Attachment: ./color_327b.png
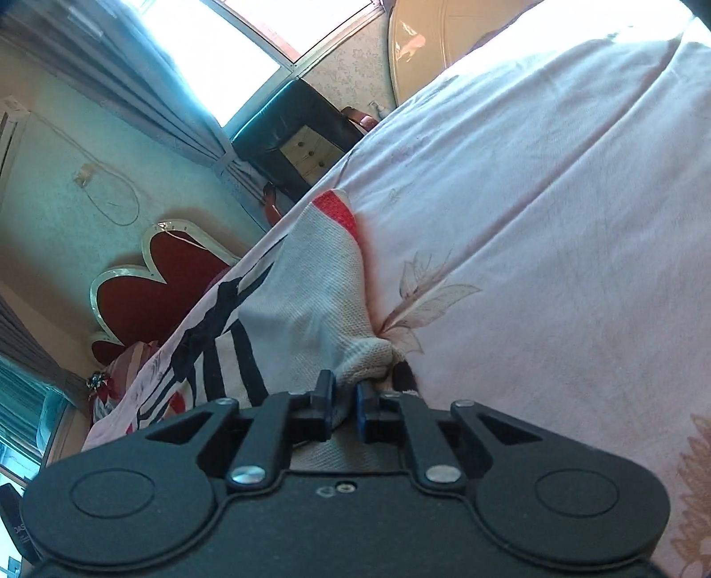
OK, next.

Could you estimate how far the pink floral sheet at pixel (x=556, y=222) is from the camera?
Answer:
5.1 inches.
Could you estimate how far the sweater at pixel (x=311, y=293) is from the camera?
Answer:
7.8 inches.
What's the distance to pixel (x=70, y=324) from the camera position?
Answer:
71.4 inches.
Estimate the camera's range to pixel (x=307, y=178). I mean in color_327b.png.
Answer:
55.0 inches.
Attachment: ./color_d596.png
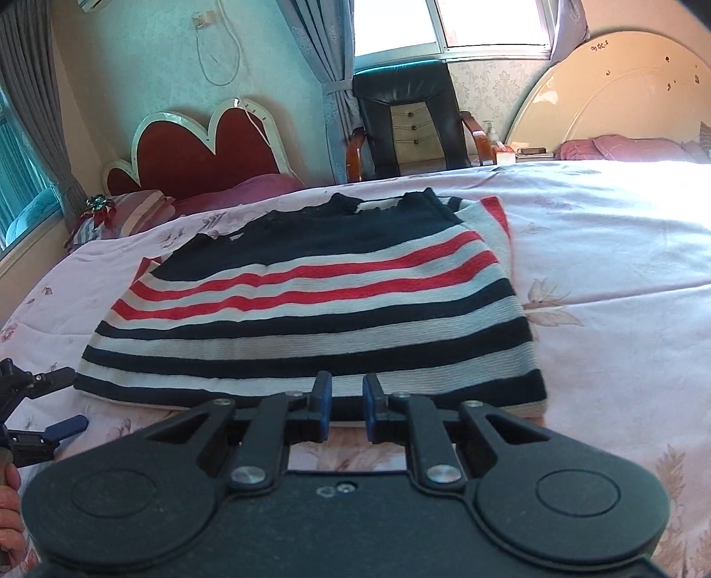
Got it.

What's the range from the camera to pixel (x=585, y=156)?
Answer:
44.0 inches.
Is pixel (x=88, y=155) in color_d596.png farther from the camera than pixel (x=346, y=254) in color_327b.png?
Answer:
Yes.
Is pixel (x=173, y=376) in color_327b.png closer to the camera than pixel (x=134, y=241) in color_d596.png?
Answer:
Yes.
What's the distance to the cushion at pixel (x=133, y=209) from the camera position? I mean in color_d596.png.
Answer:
56.2 inches.
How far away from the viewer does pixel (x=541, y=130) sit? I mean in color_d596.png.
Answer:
49.3 inches.
